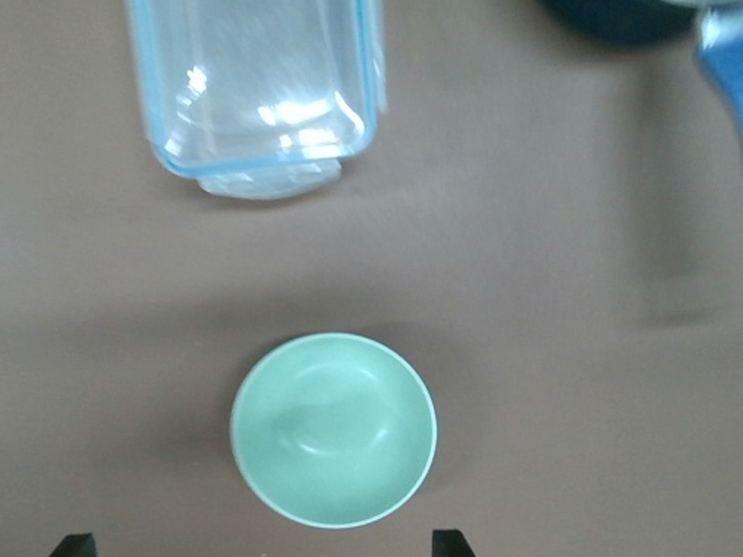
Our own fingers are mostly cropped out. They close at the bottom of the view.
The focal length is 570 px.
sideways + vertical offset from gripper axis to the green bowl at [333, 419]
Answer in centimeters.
3.5 to the right, then 3.0 down
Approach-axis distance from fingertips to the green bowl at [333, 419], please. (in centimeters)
24.3
